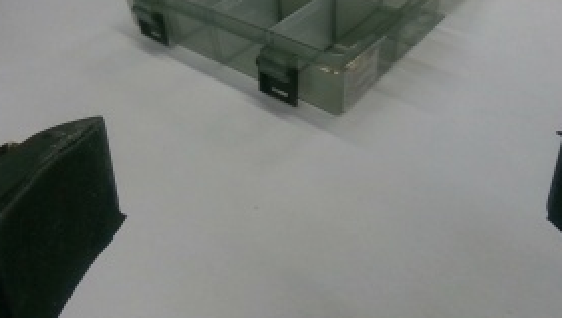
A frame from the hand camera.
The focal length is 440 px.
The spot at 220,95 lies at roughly 27.0 centimetres from the camera.
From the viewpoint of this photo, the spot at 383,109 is 24.9 centimetres away.
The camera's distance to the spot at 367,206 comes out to 20.2 centimetres.
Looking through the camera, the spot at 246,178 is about 22.2 centimetres away.
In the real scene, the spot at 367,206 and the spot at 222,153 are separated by 8.2 centimetres, point to point.
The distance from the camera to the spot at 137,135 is 25.1 centimetres.
